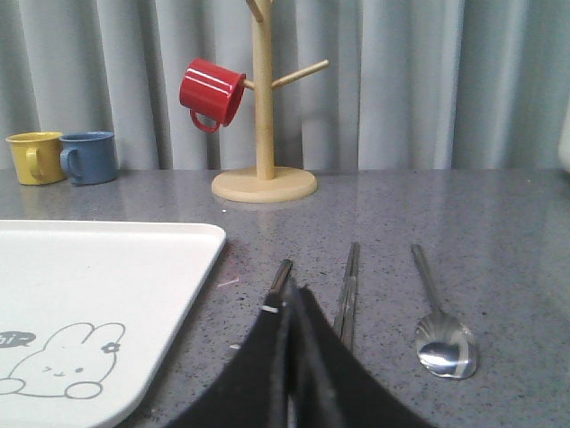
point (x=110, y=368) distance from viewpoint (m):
0.268
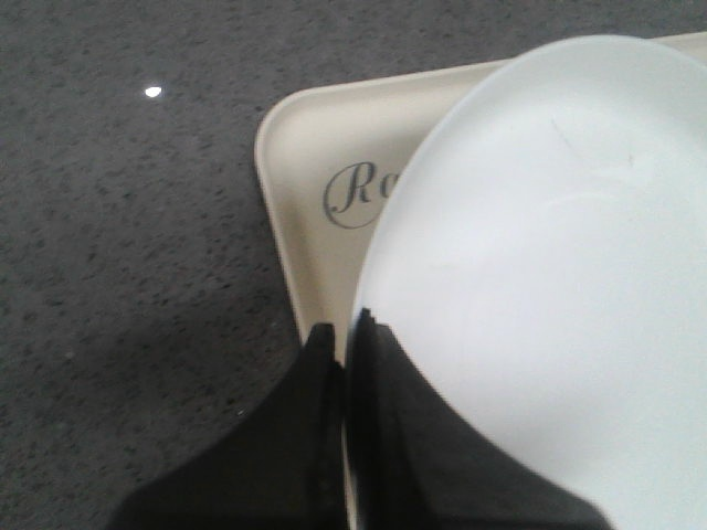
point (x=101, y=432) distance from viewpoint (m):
0.211
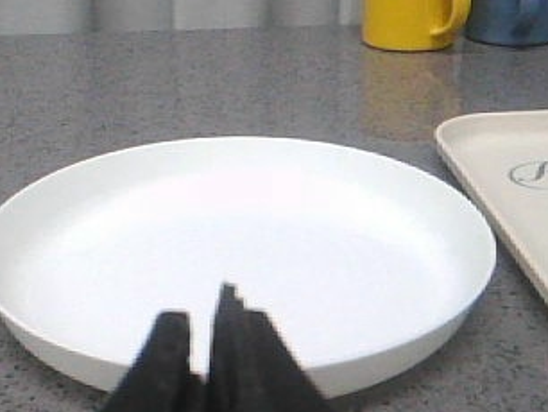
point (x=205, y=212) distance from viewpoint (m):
0.382
